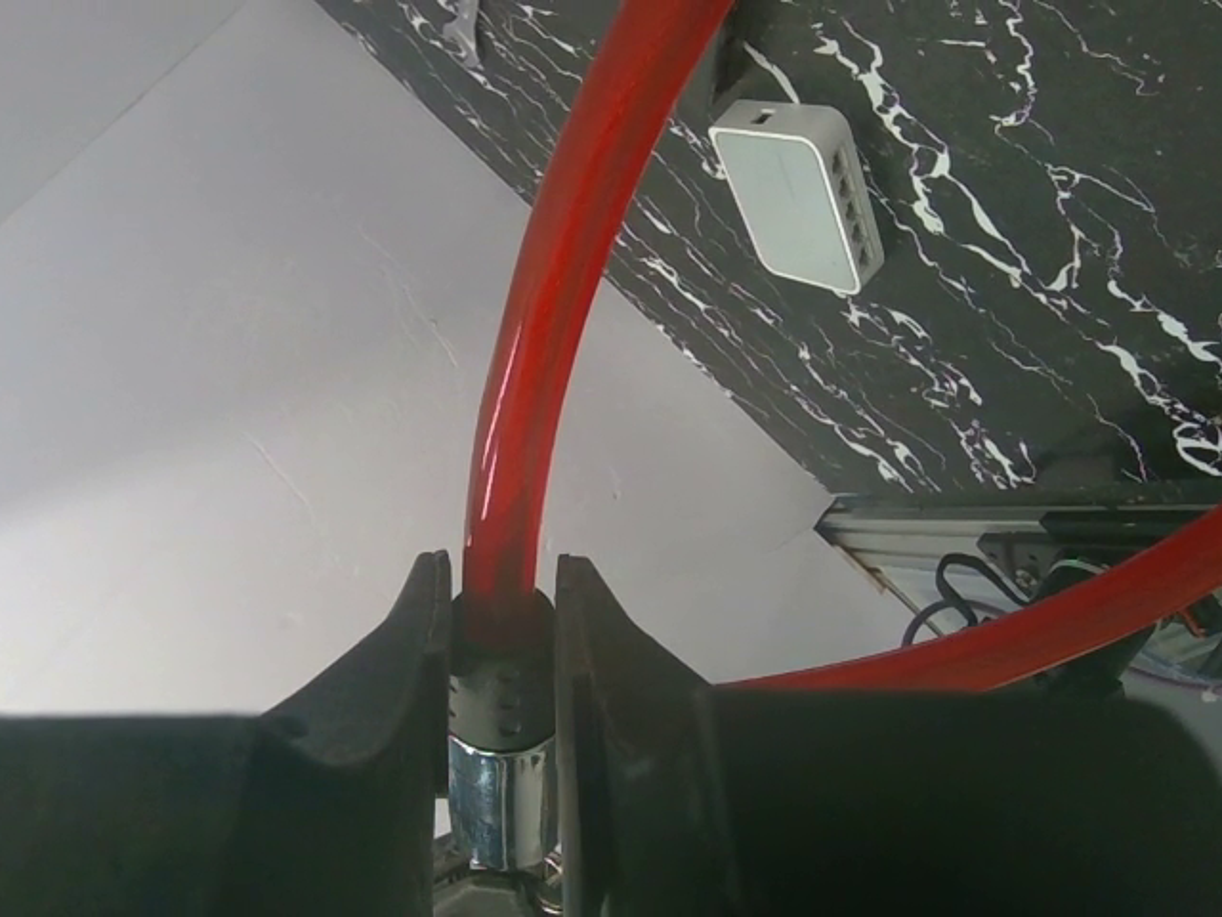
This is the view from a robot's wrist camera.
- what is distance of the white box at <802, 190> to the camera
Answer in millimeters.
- 410 millimeters.
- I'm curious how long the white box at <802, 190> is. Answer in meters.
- 0.110 meters.
